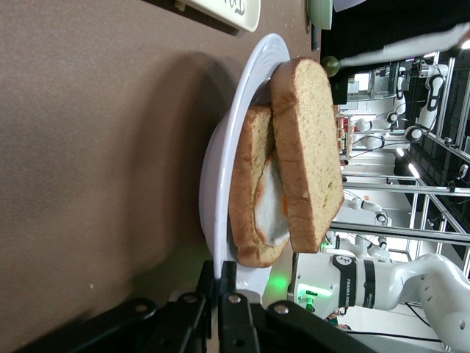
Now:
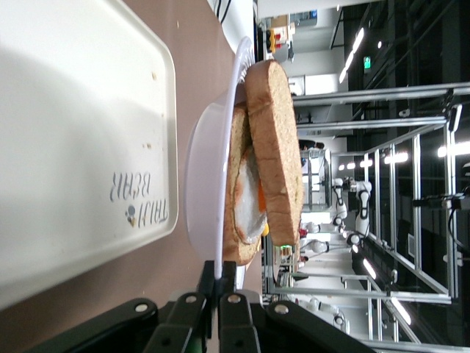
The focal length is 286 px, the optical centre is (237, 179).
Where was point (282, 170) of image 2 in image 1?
moved
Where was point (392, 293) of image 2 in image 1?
[456, 188]
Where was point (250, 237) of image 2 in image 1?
moved
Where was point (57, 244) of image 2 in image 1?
out of view
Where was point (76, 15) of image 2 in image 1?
out of view
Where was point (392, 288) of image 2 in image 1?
[458, 184]
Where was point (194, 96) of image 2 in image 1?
out of view
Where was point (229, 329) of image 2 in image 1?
on the gripper
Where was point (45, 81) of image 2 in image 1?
out of view
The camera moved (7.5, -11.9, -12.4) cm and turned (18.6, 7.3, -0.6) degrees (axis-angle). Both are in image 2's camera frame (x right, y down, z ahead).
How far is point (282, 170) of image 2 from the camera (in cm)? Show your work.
Match in image 1: it moved, so can't triangulate
Depth ~ 18.4 cm
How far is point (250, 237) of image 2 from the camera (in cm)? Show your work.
Match in image 1: it moved, so can't triangulate
Depth ~ 19.7 cm
